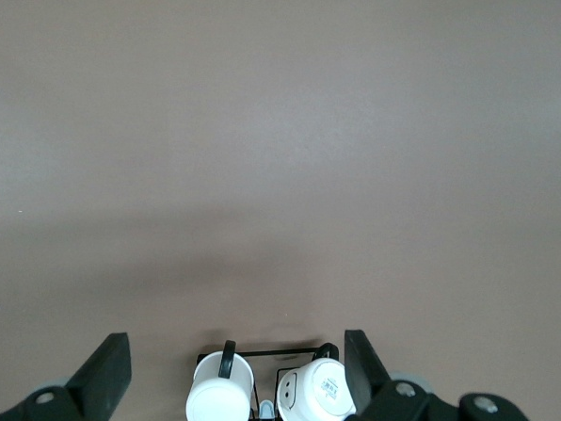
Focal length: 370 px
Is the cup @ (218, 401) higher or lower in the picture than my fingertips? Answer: lower
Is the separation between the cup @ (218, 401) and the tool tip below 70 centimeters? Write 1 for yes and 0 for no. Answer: 1
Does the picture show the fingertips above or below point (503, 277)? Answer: below
